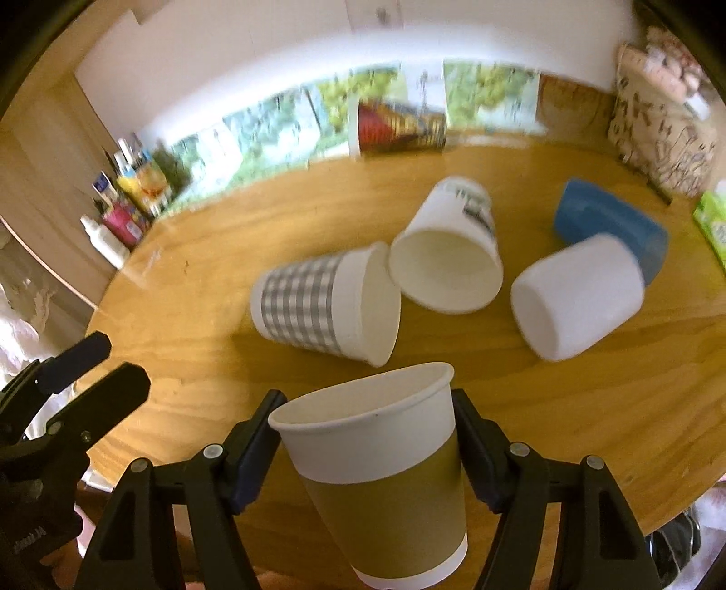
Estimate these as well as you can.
camera distance: pixel column 499, row 157 less than pixel column 487, row 287? No.
In three-dimensional space, how far apart are pixel column 224, row 261 and pixel column 345, row 204? Report lengths in mm. No need to be exact. Reply in plain English. Approximately 144 millimetres.
Pixel column 475, row 204 vs pixel column 602, row 303: is the first one nearer the camera? No.
Estimate depth: pixel column 224, row 261. Report lengths in mm. No need to be exact. Reply in plain English. The depth is 274 millimetres.
Can you tell how far pixel column 247, row 268 is from the camera? Report lengths in mm. No need to be exact. Reply in plain English. Somewhere near 259 millimetres.
Compute the norm of the vector from pixel column 475, row 204 to pixel column 602, row 303. Report lengths in mm. No need to be exact. Reply in plain English. Close to 102 millimetres.
